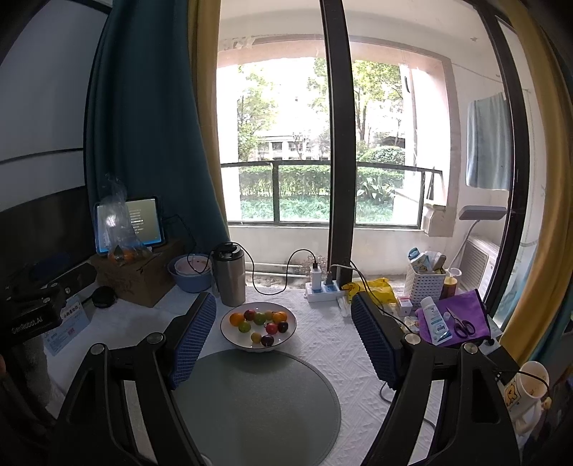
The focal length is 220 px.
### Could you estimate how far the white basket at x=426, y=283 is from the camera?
Approximately 47.5 cm.

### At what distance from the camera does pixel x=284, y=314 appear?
Approximately 51.3 cm.

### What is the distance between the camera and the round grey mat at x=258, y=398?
Approximately 31.1 cm.

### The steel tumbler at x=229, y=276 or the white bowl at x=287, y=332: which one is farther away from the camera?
The steel tumbler.

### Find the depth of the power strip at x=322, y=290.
Approximately 61.6 cm.

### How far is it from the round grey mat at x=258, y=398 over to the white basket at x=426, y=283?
Approximately 47.7 cm.

